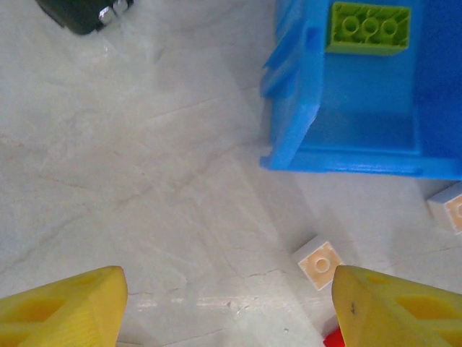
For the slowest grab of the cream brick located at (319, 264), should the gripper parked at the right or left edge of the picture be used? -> left
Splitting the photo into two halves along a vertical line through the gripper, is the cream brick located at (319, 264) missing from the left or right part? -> left
